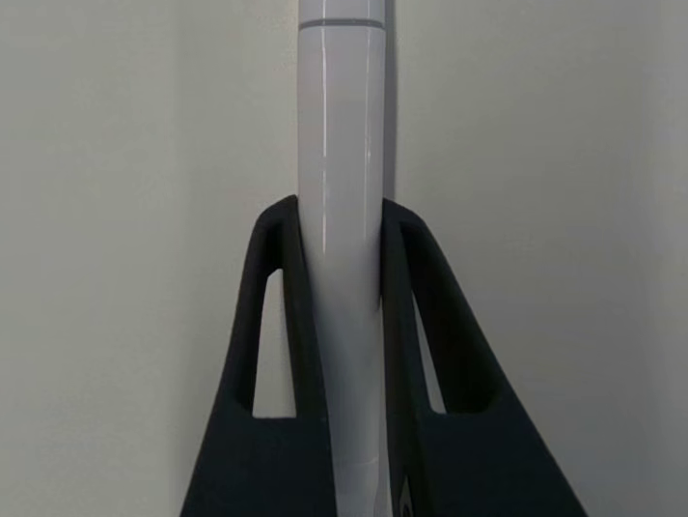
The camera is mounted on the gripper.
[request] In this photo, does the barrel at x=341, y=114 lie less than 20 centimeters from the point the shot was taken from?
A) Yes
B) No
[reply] A)
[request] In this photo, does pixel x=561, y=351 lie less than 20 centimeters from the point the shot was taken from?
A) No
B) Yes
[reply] B)
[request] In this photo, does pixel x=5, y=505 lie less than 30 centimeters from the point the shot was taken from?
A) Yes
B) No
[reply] A)
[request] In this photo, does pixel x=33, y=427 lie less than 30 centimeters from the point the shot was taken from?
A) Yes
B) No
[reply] A)
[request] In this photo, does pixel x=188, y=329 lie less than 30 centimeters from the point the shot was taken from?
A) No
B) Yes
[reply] B)
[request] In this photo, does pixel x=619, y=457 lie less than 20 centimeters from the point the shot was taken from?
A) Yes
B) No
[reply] A)
